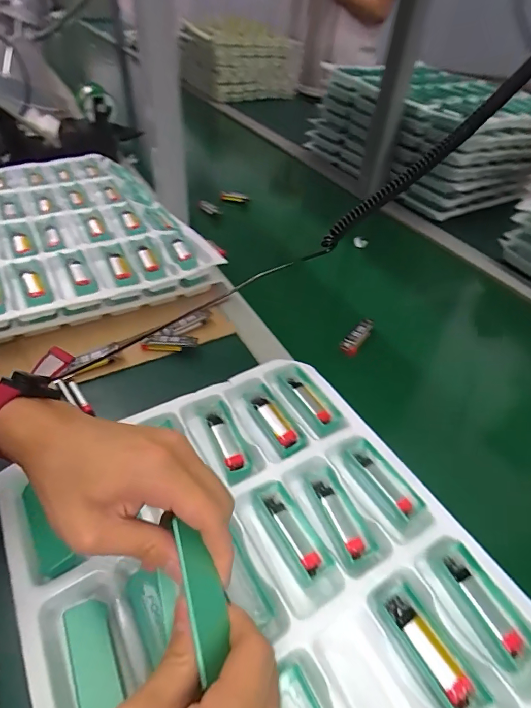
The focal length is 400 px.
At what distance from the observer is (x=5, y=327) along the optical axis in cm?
45.1

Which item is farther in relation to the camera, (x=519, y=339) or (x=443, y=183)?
(x=519, y=339)

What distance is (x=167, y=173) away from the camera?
75.7 cm

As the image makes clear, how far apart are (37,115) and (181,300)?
552mm

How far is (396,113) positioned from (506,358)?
0.54 meters

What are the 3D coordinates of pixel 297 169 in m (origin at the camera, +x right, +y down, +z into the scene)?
(0.084, -0.491, 1.066)

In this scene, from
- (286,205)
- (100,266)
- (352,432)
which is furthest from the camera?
(286,205)

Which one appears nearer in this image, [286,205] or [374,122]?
[374,122]

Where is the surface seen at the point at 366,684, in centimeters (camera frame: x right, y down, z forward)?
(6.8, 22.3, 27.0)

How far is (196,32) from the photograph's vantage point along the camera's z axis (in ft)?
3.95

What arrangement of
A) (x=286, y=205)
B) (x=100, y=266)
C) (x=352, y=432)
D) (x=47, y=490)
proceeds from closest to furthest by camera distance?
(x=47, y=490) < (x=352, y=432) < (x=100, y=266) < (x=286, y=205)

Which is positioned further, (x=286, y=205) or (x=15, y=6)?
(x=286, y=205)

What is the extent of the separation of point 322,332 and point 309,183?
0.40 metres

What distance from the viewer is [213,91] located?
1.33m

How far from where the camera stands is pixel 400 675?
270mm

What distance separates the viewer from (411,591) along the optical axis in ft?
0.97

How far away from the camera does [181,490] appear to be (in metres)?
0.21

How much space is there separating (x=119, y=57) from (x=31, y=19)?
1.34 metres

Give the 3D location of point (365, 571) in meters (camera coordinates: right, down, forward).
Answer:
(0.077, 0.167, 0.308)

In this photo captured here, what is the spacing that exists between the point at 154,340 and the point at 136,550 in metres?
0.30

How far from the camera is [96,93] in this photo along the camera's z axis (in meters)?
0.82

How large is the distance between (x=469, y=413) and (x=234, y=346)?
688 mm

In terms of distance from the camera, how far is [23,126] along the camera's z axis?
0.75m
